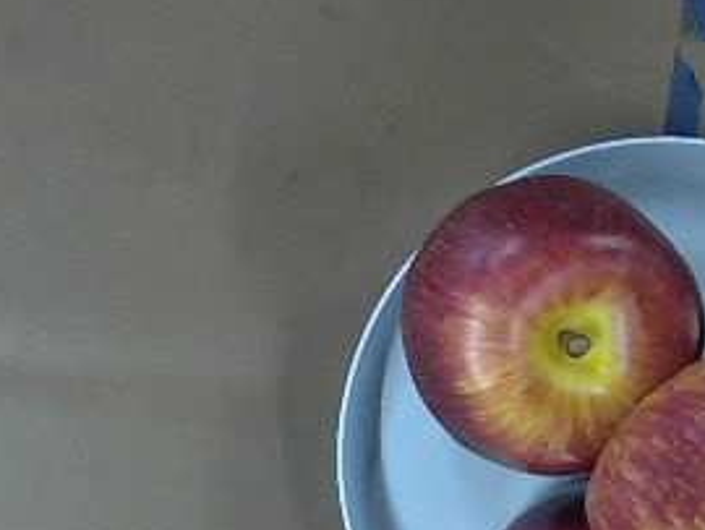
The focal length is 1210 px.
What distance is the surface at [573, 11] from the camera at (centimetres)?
Approximately 36.2 cm.
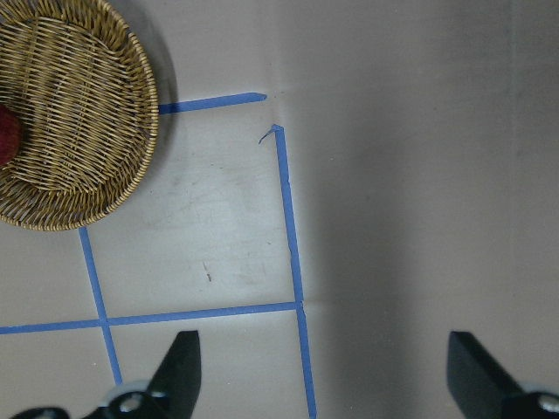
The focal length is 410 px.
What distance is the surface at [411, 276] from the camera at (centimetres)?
Approximately 45.5 cm.
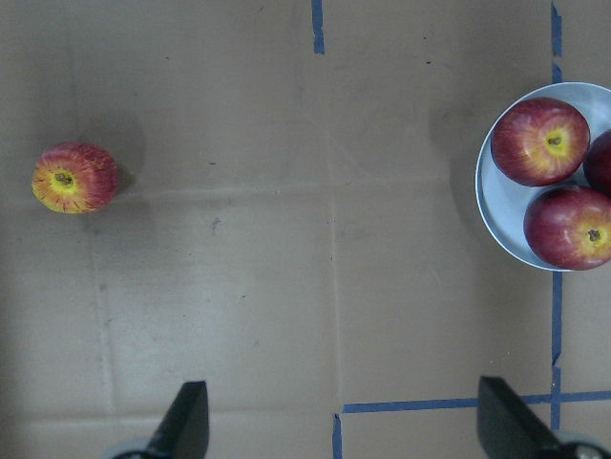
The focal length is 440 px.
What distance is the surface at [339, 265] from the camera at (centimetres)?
Approximately 46.1 cm.
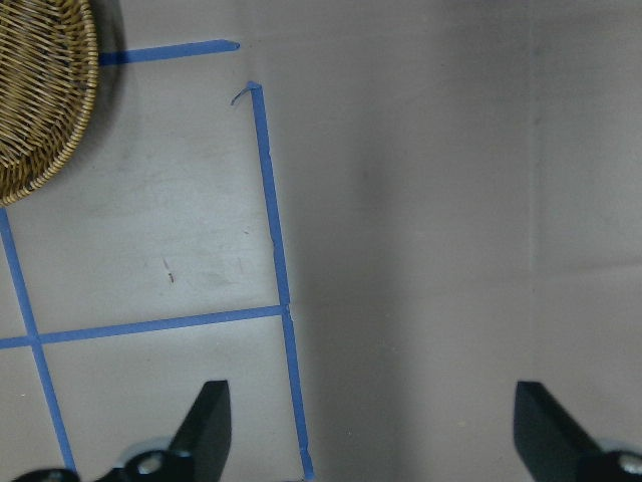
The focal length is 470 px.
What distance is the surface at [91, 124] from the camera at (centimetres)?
Approximately 39.2 cm.
